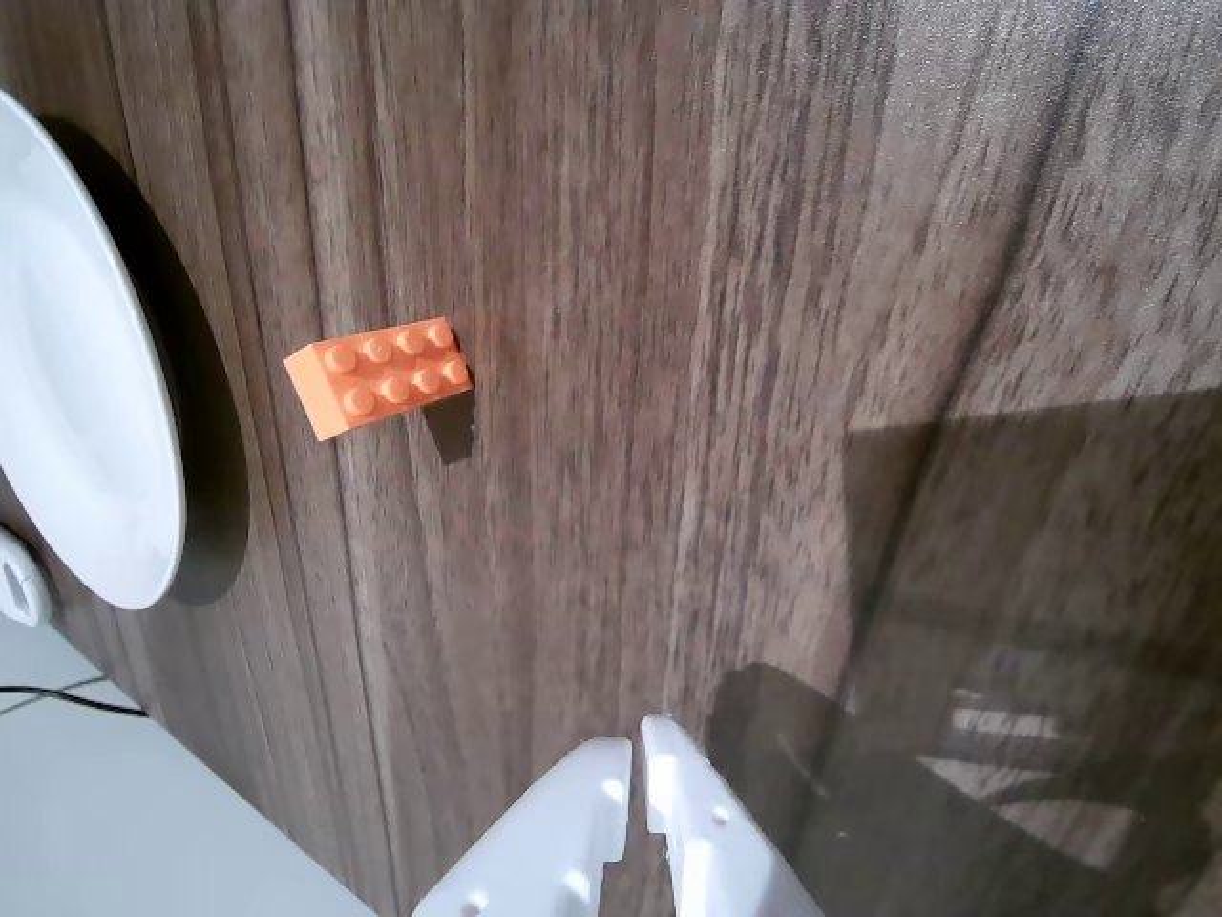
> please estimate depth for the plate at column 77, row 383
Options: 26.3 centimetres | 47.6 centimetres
26.3 centimetres
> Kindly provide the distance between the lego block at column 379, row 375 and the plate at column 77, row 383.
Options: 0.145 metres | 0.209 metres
0.209 metres
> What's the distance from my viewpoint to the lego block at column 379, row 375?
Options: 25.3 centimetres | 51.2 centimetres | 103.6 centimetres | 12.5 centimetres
12.5 centimetres
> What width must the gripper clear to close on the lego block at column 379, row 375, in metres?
0.016 metres
